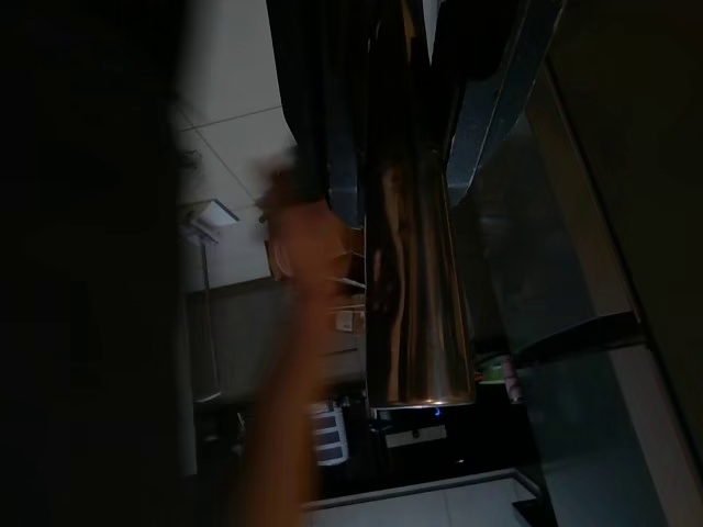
Prompt: Which one is more in the foreground, pixel (x=400, y=228) or pixel (x=643, y=407)?
A) pixel (x=400, y=228)
B) pixel (x=643, y=407)
Response: A)

Prompt: At what distance from the camera does pixel (x=413, y=175) appear?
A) 4.7cm
B) 3.0cm
C) 7.3cm
D) 2.0cm
Response: C)

Prompt: Need the camera-distance difference: pixel (x=622, y=393) minus pixel (x=405, y=360).
A) 70.9cm
B) 14.4cm
C) 41.7cm
D) 24.5cm
Response: C)

Prompt: How far does the camera sit from pixel (x=430, y=234)?
A) 1.8cm
B) 7.1cm
C) 2.9cm
D) 4.5cm
Response: B)

Prompt: Compute the depth of pixel (x=450, y=237) in camera coordinates.
A) 7.5cm
B) 1.2cm
C) 2.2cm
D) 4.1cm
Response: A)

Prompt: Please estimate how far pixel (x=430, y=234) lies from pixel (x=400, y=228). Use cm.
Response: 0.5cm

Prompt: Measure how far pixel (x=413, y=175) and pixel (x=622, y=393) are from each other.
A) 16.0cm
B) 53.1cm
C) 29.2cm
D) 96.6cm
Response: B)

